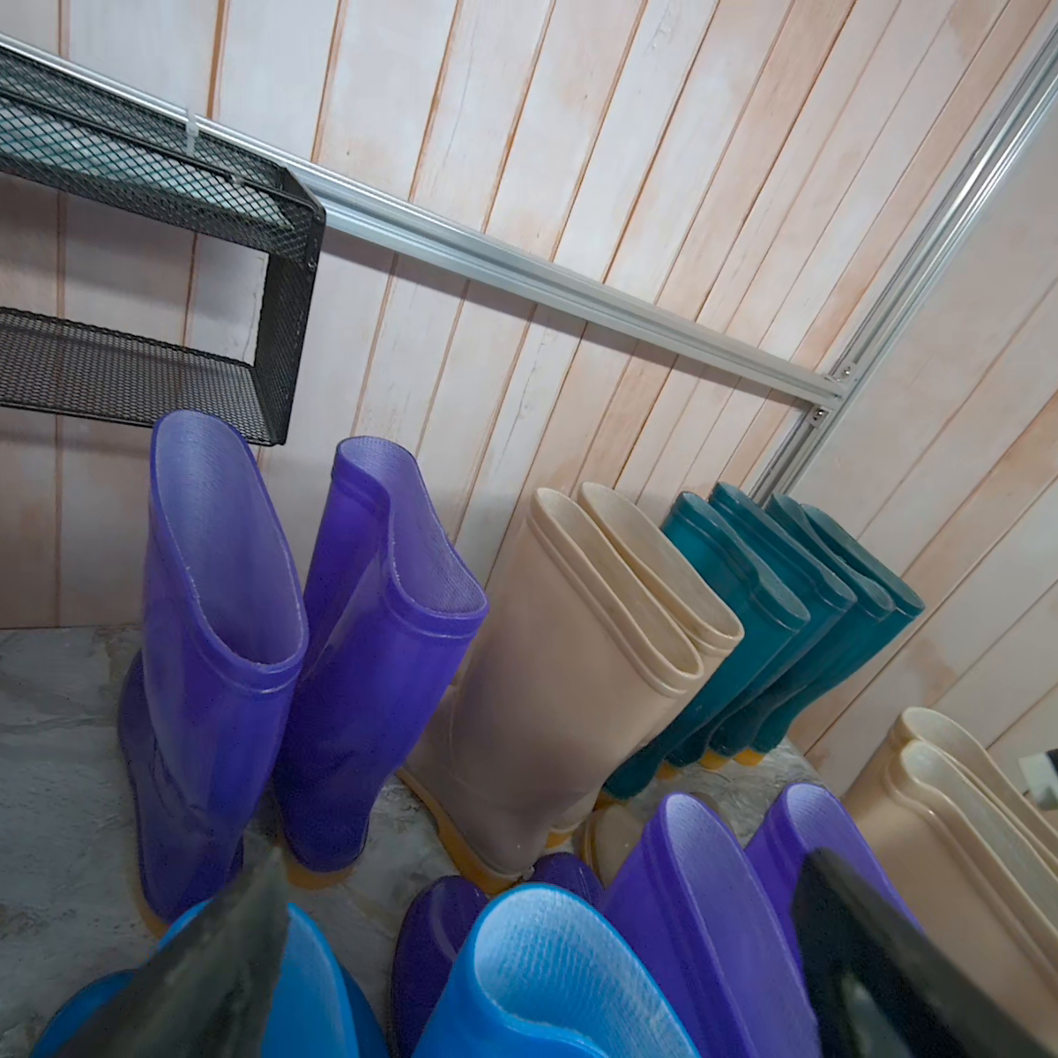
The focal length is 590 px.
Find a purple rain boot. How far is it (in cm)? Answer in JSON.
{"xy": [394, 600], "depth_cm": 28.0}
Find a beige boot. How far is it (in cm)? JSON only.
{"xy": [583, 666], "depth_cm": 35.9}
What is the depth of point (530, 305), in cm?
56.2
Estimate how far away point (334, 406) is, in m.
0.53
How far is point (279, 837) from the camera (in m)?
0.42
